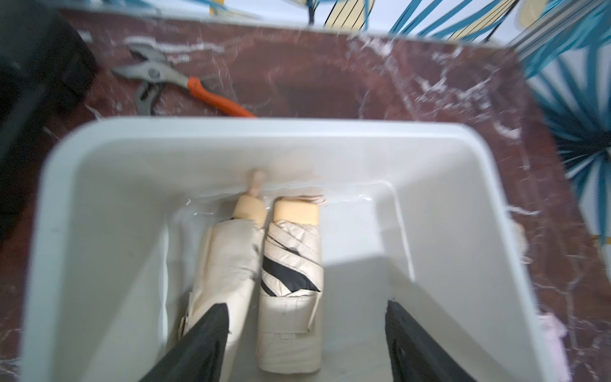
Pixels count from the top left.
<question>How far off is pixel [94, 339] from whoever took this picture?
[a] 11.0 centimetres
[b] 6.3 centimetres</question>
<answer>a</answer>
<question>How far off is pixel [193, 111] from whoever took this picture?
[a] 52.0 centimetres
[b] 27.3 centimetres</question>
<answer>b</answer>
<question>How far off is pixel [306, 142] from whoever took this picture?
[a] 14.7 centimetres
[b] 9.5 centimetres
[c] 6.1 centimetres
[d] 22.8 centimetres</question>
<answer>a</answer>
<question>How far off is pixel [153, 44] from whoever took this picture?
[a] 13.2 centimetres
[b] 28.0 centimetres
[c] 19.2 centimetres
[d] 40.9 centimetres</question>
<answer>b</answer>
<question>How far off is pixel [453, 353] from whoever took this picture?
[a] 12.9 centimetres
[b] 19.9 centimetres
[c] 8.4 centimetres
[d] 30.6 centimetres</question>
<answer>b</answer>
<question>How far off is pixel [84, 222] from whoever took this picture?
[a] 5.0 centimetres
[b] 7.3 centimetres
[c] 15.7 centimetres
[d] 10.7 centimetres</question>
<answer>d</answer>
